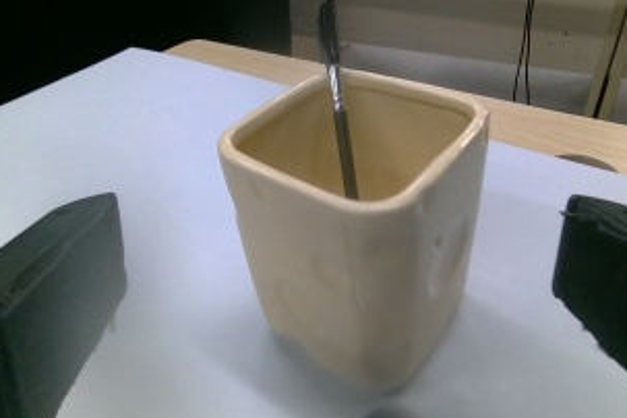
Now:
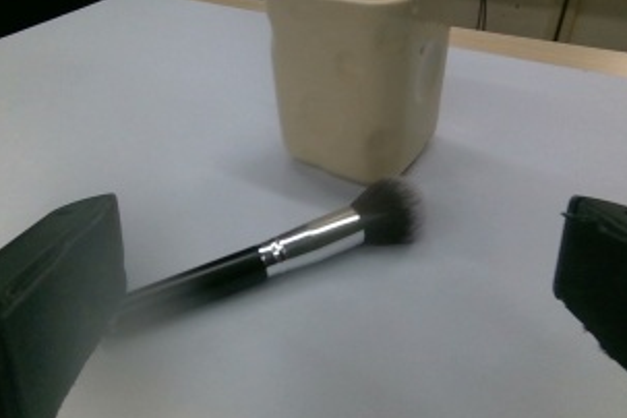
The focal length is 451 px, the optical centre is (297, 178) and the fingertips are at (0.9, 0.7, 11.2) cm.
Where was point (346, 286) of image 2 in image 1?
out of view
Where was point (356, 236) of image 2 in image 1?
out of view
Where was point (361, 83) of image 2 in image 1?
[347, 295]
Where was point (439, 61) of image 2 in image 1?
[466, 236]
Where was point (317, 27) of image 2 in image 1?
[285, 218]
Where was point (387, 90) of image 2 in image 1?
[386, 303]
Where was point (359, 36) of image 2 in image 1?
[340, 242]
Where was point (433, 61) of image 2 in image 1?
[457, 241]
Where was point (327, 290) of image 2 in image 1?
out of view
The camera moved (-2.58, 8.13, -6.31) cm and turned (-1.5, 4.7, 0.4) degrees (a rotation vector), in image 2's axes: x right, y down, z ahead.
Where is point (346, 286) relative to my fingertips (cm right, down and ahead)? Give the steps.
Match in image 1: out of view, so can't triangulate
Depth ≈ 21.0 cm
Right of the camera = (x - centre x) · depth / focal length = (346 - 297) · 21.0 / 451 = 2.3 cm
Down from the camera = (y - centre y) · depth / focal length = (286 - 178) · 21.0 / 451 = 5.0 cm
Offset = (right, down, depth) - fingertips = (2.3, 5.0, 21.0) - (0.9, 0.7, 11.2) = (1.4, 4.3, 9.8) cm
Would the fingertips close on that exact spot? no
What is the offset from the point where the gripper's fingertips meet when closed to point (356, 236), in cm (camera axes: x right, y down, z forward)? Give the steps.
Match in image 1: out of view, so can't triangulate
Depth ≈ 22.0 cm
Right of the camera = (x - centre x) · depth / focal length = (356 - 297) · 22.0 / 451 = 2.9 cm
Down from the camera = (y - centre y) · depth / focal length = (236 - 178) · 22.0 / 451 = 2.8 cm
Offset = (right, down, depth) - fingertips = (2.9, 2.8, 22.0) - (0.9, 0.7, 11.2) = (2.0, 2.1, 10.8) cm
Would the fingertips close on that exact spot? no
